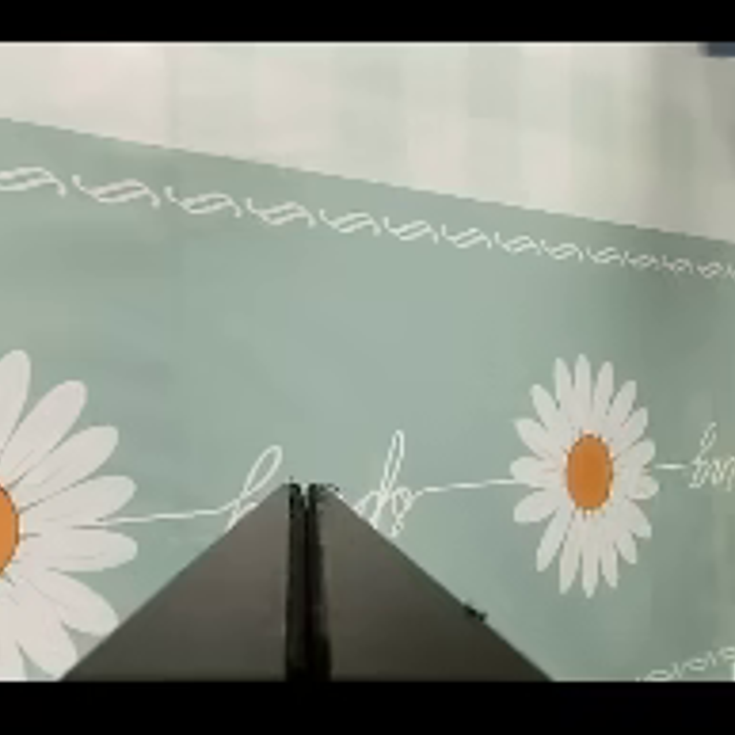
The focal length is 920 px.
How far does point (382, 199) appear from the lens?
0.397 meters

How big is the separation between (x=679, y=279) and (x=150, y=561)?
362 mm

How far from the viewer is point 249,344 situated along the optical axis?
34.8 cm

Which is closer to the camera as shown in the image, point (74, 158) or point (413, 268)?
point (74, 158)

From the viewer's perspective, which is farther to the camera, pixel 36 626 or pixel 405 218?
pixel 405 218

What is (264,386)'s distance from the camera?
0.351 m

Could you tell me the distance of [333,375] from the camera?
37.3 cm

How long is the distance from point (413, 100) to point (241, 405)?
16.4 cm

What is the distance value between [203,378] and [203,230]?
55 millimetres

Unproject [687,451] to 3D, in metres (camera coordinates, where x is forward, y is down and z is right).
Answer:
(0.537, 0.048, 0.184)

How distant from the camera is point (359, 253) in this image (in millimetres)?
386

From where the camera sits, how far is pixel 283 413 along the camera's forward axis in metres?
0.356

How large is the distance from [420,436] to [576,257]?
0.145 metres

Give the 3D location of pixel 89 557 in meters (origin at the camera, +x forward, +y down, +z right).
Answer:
(0.301, 0.064, -0.093)

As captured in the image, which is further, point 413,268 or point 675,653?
point 675,653

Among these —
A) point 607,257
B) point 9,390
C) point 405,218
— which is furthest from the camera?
point 607,257

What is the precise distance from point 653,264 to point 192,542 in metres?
0.323

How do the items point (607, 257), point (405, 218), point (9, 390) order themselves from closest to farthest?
point (9, 390)
point (405, 218)
point (607, 257)

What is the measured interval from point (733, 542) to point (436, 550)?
0.819 ft

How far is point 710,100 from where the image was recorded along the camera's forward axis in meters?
0.572

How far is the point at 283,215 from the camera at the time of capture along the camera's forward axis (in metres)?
0.363

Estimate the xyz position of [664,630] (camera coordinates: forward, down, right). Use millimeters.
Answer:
(511, 145, 163)

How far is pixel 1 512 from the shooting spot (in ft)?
0.930
